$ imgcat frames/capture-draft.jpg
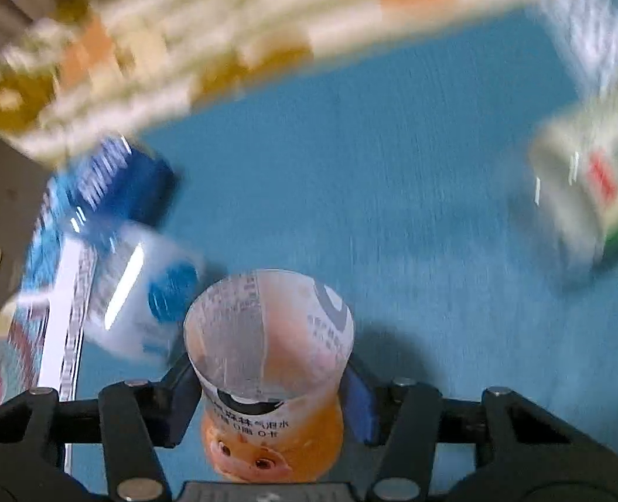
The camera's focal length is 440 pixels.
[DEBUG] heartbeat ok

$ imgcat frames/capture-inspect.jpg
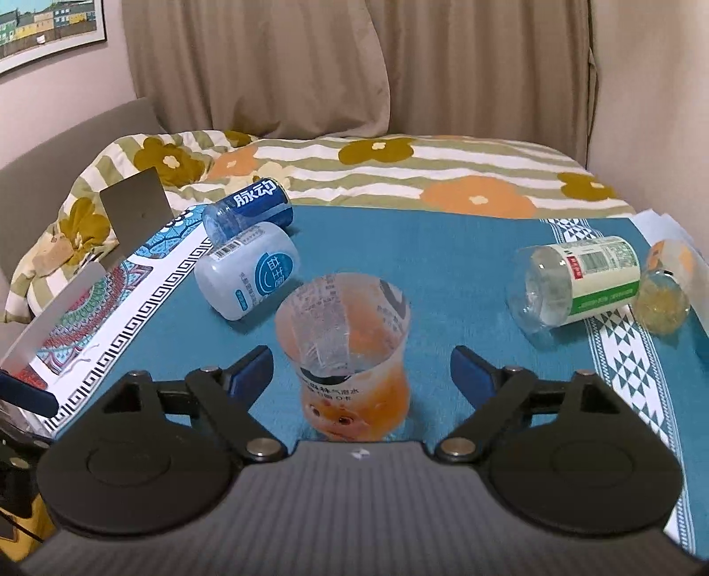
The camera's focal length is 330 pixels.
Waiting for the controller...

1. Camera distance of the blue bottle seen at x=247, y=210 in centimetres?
32.1 cm
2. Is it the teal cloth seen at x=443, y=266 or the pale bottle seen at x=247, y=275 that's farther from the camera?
The teal cloth
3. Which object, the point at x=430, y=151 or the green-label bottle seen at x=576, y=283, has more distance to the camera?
The point at x=430, y=151
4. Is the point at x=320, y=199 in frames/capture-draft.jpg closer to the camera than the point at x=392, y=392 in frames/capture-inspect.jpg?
No
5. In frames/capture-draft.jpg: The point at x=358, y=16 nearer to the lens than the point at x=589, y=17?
No
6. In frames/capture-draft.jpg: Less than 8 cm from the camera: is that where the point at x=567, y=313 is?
No
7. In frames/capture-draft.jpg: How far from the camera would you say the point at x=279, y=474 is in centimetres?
12.8 cm
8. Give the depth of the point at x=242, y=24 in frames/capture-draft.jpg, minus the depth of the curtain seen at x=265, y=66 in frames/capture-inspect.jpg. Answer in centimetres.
-53.6 cm
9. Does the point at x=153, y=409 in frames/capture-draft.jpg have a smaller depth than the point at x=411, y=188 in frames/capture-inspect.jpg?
Yes
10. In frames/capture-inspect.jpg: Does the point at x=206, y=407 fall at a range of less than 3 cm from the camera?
No
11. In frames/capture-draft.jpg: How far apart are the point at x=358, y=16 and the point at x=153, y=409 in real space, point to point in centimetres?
65.5 cm
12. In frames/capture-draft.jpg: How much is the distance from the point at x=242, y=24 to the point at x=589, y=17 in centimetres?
64.7 cm
